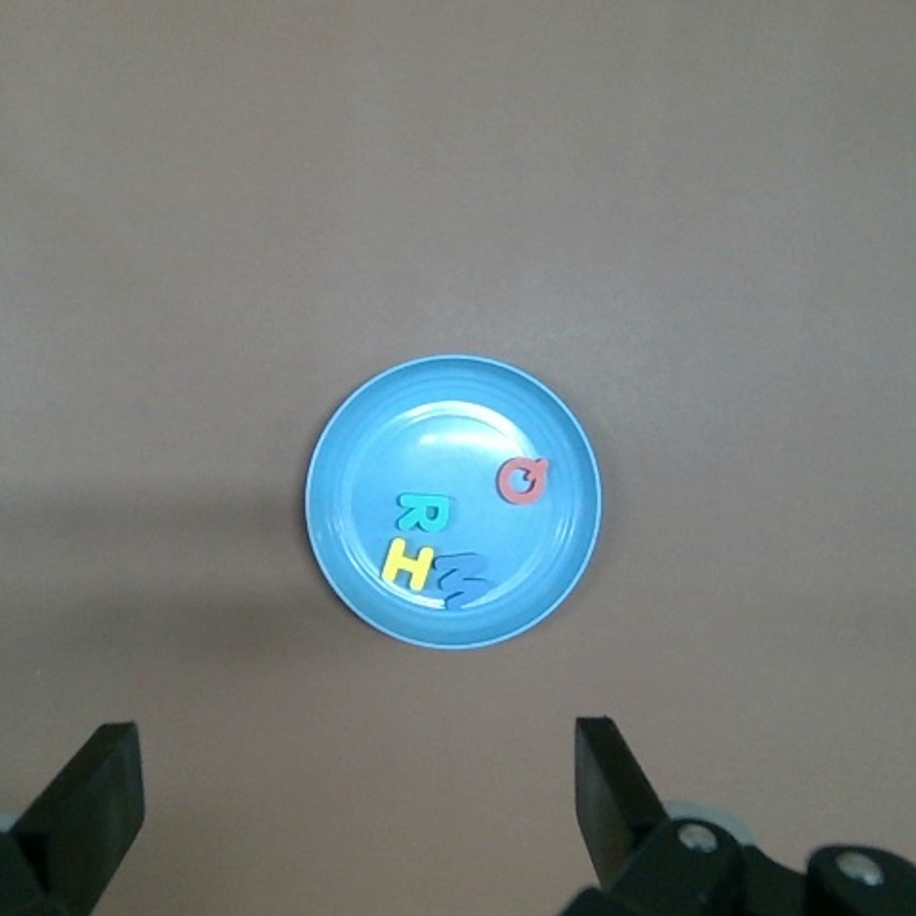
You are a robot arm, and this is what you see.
The off-center distance of the blue plate at pixel <453, 478> from the gripper centerline is 4 cm right.
